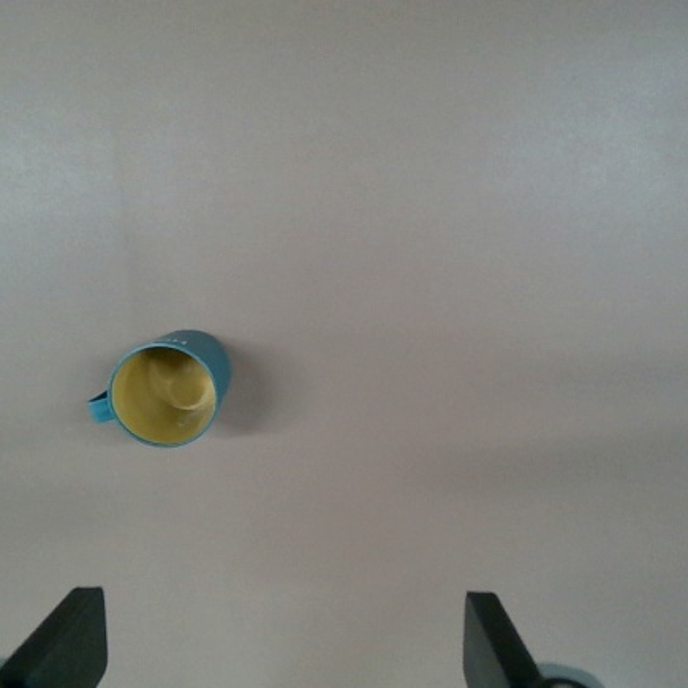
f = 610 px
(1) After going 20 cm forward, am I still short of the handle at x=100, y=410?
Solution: yes
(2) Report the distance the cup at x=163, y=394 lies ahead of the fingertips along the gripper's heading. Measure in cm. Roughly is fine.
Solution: The cup at x=163, y=394: 39 cm.
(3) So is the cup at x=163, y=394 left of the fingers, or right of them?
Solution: I'm going with left.
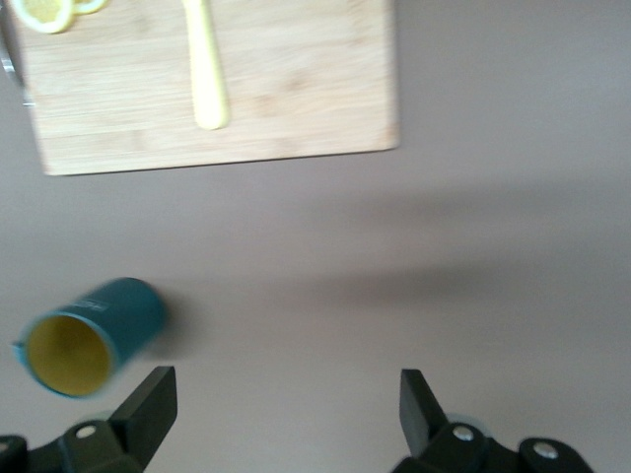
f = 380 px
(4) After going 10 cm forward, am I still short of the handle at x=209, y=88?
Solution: yes
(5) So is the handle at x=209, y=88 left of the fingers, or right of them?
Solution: I'm going with left.
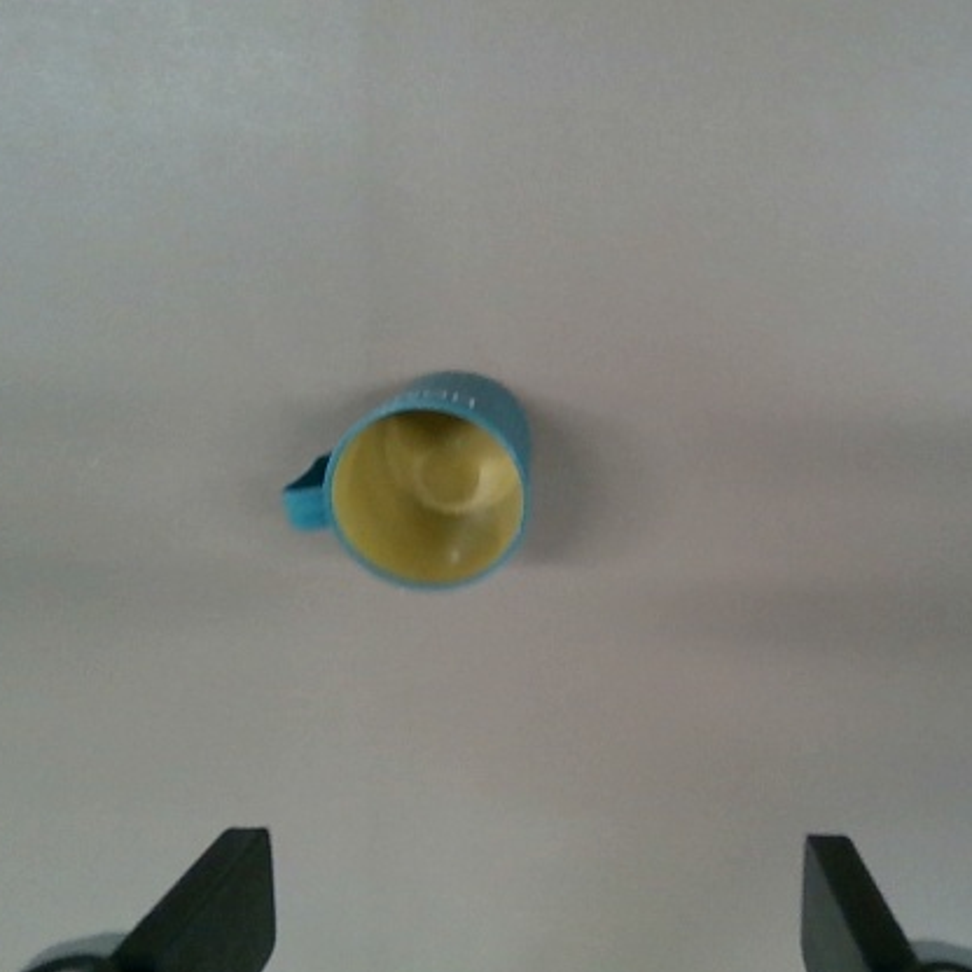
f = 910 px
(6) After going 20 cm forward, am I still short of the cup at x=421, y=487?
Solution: yes
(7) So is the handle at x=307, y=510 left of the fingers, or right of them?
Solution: I'm going with left.
